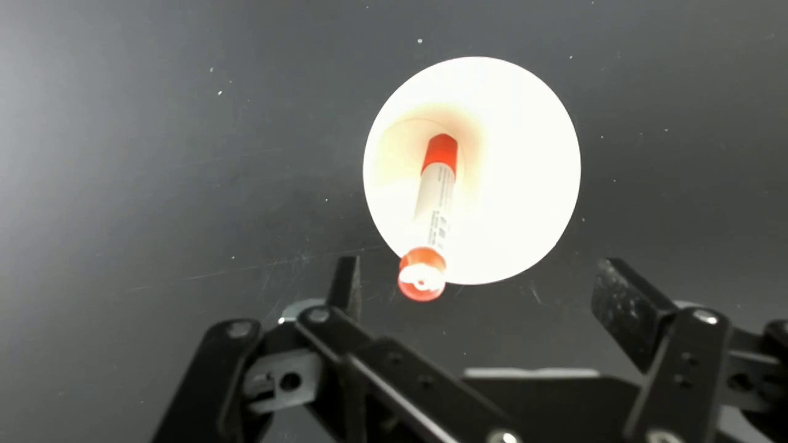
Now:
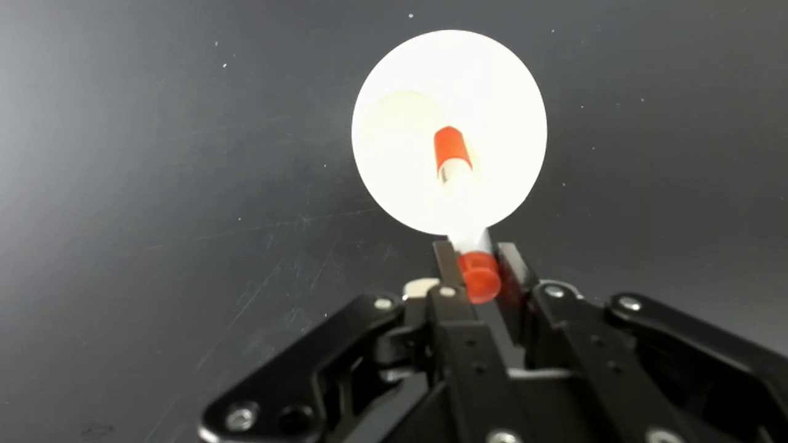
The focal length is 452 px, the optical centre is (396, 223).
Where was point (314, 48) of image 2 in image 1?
[316, 74]
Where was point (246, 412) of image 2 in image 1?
on the gripper
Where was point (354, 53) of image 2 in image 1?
[359, 79]
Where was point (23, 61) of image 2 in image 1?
out of view
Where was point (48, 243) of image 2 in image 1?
[20, 285]
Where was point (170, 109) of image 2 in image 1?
[159, 139]
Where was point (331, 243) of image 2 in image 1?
hidden
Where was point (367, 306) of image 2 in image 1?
on the gripper
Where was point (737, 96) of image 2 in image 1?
[768, 125]
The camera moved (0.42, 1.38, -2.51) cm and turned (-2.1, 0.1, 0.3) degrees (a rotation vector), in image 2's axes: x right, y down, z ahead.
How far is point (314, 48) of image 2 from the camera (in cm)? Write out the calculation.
In image 1: (316, 74)
Lens distortion: small
Without the rotation = (316, 74) rotated by (2.1, -0.1, -0.3) degrees = (313, 56)
Disparity in y = 56 - 48 = 8 px, too small to triangulate
Depth by eye ≈ 28.5 cm
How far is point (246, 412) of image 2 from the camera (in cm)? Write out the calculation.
In image 1: it moves with the camera, so can't triangulate
Depth by eye ≈ 8.3 cm
